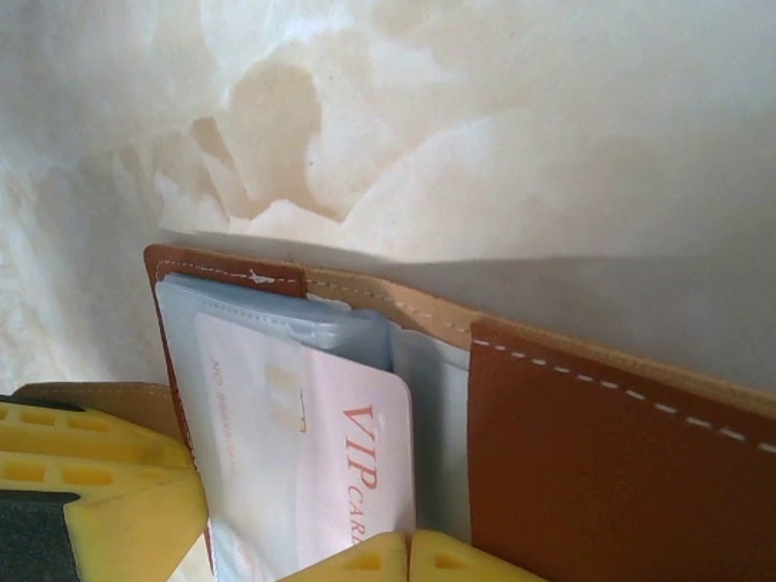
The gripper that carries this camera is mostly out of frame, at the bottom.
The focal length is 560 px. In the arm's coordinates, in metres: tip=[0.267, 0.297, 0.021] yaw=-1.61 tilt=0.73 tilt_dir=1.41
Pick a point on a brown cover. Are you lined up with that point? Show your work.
Brown cover: at (695, 501)
Where the gripper would land if lowered straight down: (437, 540)
Offset right in the image: about 0.039 m
Offset up in the image: about 0.030 m
Image right, in the arm's axes = (cos(yaw), sin(yaw)) = (cos(-1.61), sin(-1.61)) = (-0.039, -0.999)
Image up, in the arm's axes = (-sin(yaw), cos(yaw)) = (0.999, -0.039)
Move = offset right * image right + offset up * image up = 0.039 * (-0.039, -0.999) + 0.030 * (0.999, -0.039) = (0.028, -0.040) m
Goal = tip + move = (0.267, 0.297) + (0.028, -0.040) = (0.295, 0.257) m
Length of the move = sqrt(0.028^2 + (-0.040)^2) = 0.049 m
Lined up (within 0.02 m)? 0.049 >= 0.02, so no
